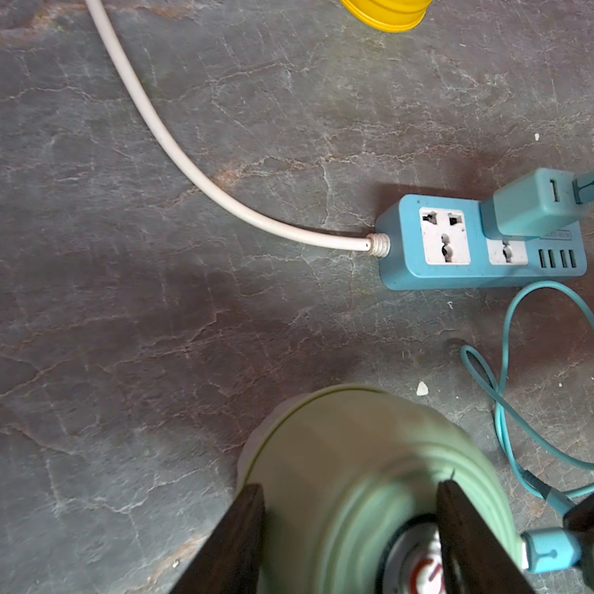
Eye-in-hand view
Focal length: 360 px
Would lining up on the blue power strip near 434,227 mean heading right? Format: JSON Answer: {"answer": true}
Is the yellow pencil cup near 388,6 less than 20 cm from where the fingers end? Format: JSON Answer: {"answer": false}
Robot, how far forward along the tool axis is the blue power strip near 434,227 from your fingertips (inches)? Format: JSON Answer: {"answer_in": 5.9}
